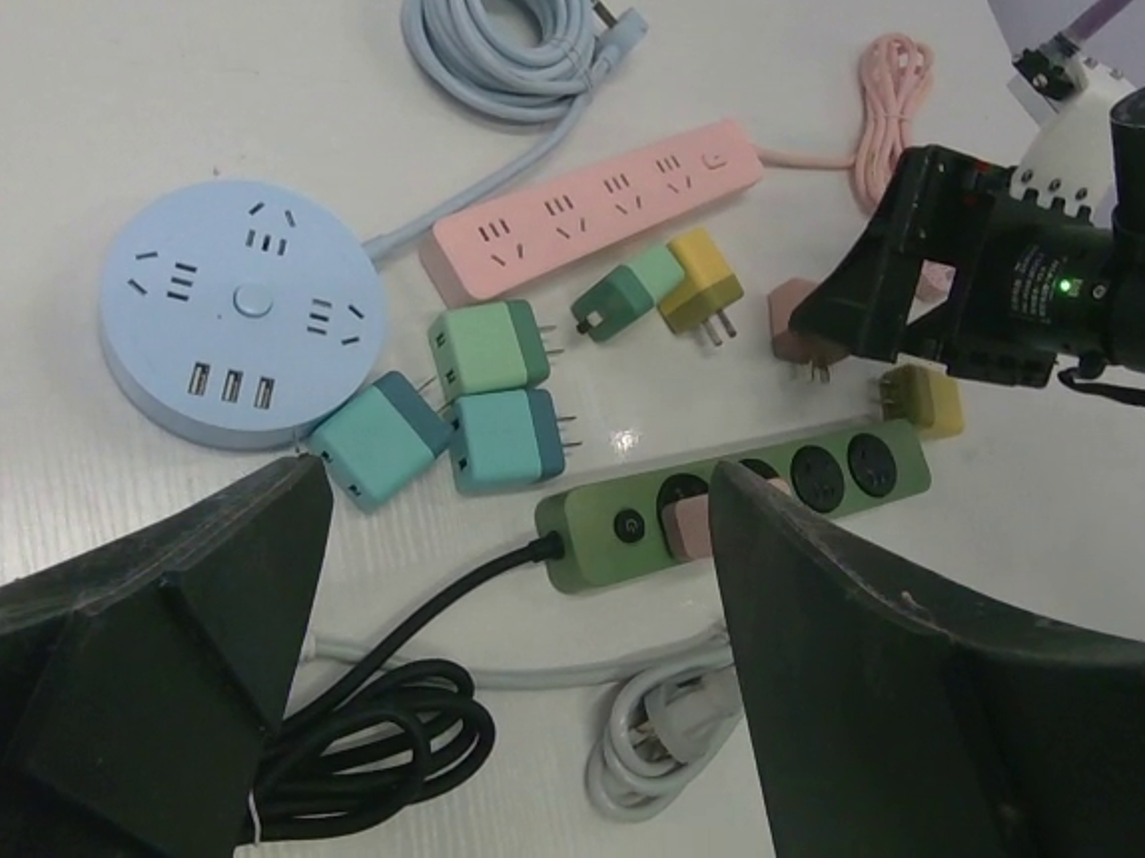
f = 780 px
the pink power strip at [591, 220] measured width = 1.7 inches.
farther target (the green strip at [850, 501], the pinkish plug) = The green strip.
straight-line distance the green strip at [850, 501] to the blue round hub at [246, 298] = 12.7 inches.
